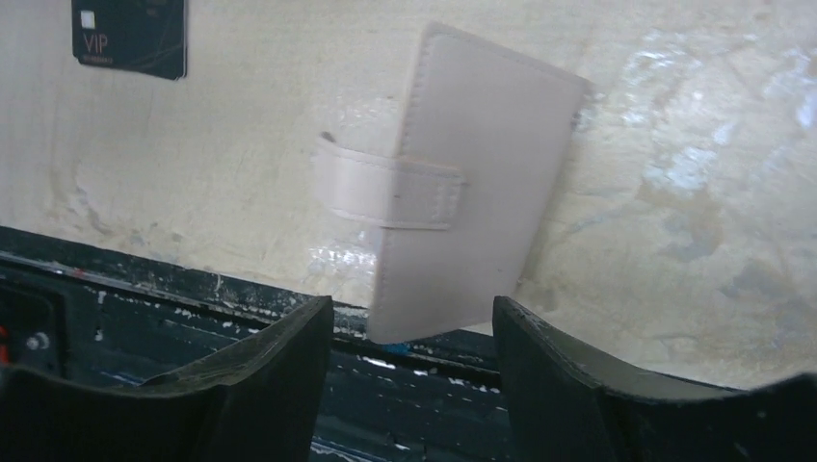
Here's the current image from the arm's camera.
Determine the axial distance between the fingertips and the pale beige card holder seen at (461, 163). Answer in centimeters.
4.3 cm
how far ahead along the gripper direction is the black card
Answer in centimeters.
17.0 cm
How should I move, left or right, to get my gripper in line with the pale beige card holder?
Right
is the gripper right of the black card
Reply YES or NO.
YES
